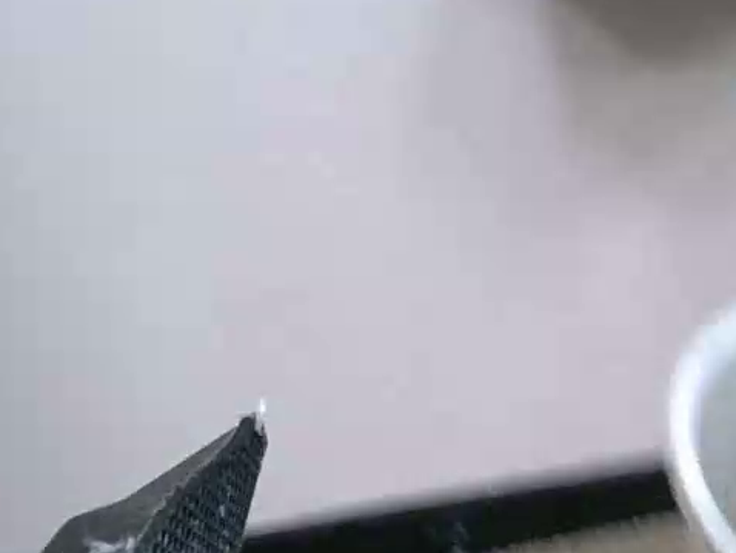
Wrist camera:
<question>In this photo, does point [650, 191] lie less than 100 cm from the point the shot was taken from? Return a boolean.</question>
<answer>true</answer>
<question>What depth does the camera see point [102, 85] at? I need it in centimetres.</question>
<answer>54.4 cm</answer>
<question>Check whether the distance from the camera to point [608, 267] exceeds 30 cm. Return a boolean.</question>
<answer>true</answer>
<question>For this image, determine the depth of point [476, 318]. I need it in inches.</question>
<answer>24.1 in</answer>
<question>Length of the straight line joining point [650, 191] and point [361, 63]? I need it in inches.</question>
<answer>9.6 in</answer>
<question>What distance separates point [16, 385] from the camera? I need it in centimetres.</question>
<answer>59.6 cm</answer>
